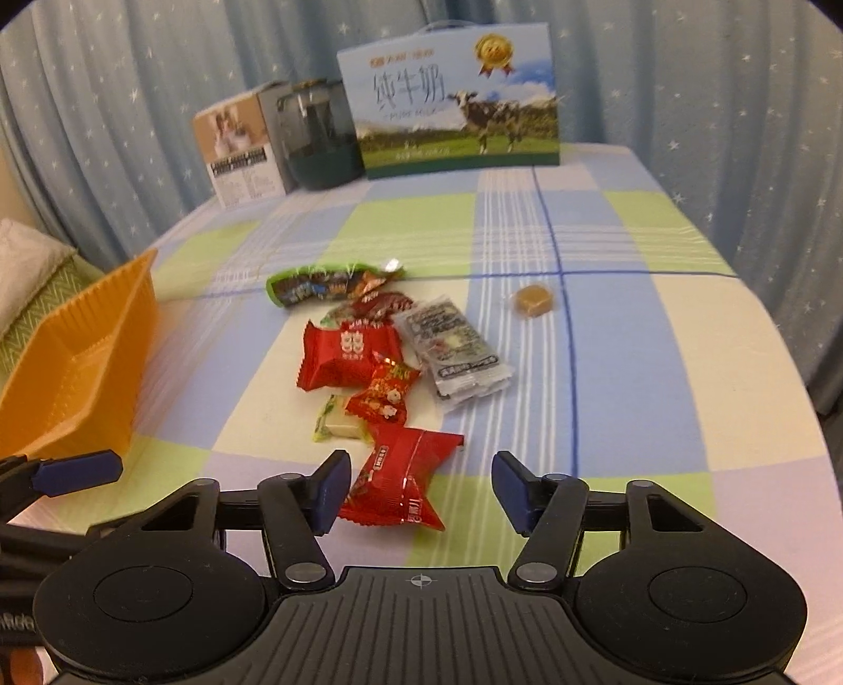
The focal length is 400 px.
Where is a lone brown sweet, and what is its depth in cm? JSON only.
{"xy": [532, 301], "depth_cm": 26.3}
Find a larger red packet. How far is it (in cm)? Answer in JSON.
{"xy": [348, 353], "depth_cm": 23.2}
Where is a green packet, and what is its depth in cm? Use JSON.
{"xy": [316, 285], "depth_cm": 30.7}
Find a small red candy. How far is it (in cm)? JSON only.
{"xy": [388, 395], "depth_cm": 21.4}
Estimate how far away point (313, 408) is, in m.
0.242
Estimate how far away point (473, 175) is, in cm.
47.6
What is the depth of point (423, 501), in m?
0.161
